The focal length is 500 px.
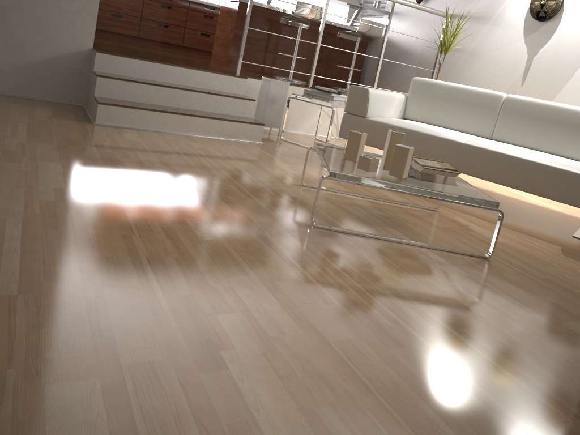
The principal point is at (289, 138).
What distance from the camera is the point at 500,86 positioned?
4.70m

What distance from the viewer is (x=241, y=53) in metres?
4.38

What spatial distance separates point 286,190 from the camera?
2.57m

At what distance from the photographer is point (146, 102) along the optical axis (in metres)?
3.60

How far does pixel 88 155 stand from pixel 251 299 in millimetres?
1466

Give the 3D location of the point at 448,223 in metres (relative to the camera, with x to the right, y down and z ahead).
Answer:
(0.82, 0.44, 2.56)

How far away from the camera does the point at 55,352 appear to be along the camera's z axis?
0.97 m

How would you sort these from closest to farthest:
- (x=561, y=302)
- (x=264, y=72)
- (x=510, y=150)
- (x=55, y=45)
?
(x=561, y=302), (x=510, y=150), (x=55, y=45), (x=264, y=72)

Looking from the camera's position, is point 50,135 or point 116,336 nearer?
point 116,336

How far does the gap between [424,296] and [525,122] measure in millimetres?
2275

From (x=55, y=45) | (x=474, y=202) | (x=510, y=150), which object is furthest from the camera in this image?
(x=55, y=45)

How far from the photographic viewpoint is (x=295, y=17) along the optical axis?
5.32 meters

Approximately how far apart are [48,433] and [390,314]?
924 millimetres

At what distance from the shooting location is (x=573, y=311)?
172cm

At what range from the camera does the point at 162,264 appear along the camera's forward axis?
1.44 m

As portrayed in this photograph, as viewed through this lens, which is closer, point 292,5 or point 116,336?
point 116,336

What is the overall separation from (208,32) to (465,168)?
5052 millimetres

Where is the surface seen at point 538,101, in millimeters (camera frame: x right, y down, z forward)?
(1724, -253, 3435)

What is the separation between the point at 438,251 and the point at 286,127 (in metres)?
2.80

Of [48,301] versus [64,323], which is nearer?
[64,323]

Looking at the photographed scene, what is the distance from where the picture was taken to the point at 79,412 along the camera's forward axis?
32.9 inches

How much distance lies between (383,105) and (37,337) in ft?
9.74

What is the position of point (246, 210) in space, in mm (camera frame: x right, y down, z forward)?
(-185, 307, 2089)
